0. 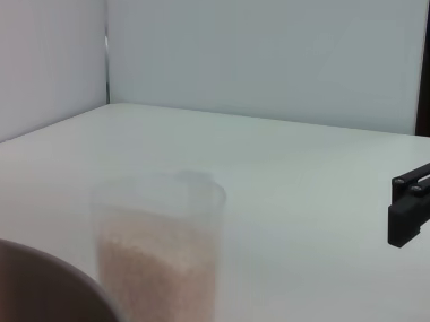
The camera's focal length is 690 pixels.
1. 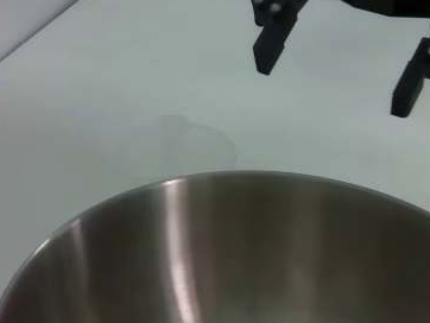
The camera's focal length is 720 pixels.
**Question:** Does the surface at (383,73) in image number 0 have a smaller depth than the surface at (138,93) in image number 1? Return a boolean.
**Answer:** False

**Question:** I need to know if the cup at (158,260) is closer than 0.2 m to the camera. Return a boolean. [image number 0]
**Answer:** False

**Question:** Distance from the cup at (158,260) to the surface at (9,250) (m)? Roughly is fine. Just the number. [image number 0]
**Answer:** 0.07

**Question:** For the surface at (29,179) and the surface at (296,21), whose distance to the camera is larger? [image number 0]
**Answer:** surface at (296,21)

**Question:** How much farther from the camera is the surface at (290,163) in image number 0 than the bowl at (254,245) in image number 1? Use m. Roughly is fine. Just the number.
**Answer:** 0.30

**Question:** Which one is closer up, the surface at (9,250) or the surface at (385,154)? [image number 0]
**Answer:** surface at (9,250)

